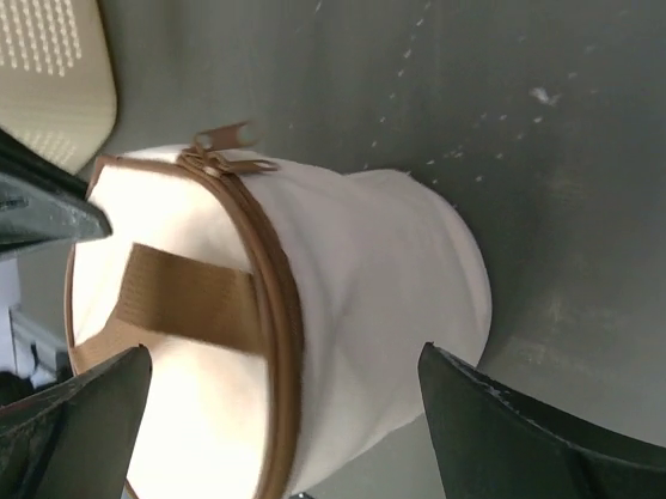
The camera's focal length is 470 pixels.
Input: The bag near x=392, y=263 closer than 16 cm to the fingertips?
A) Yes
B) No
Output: A
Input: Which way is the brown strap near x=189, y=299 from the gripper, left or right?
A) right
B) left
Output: B
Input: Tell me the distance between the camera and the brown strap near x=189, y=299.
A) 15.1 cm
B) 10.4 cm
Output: A
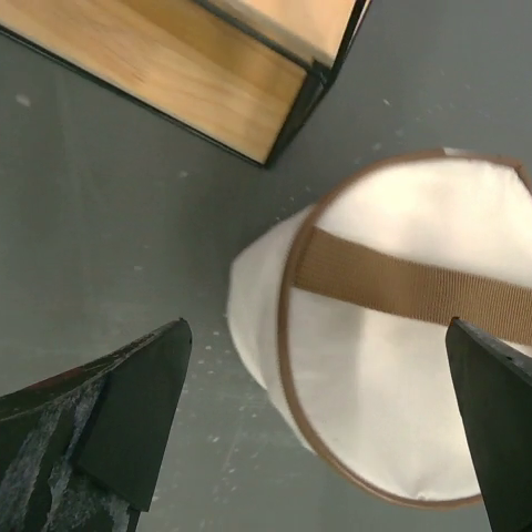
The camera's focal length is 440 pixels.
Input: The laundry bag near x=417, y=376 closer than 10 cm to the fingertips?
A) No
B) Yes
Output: B
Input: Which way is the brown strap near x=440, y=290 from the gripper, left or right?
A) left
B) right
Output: B
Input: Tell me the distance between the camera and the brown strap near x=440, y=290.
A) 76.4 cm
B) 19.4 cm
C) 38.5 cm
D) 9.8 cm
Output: B
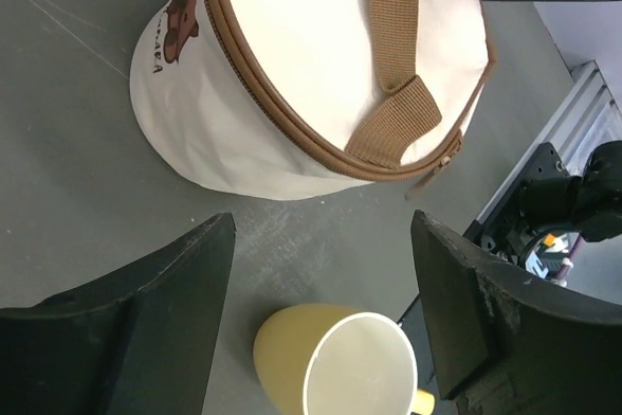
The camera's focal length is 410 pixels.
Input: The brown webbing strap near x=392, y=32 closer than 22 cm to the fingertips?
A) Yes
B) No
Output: A
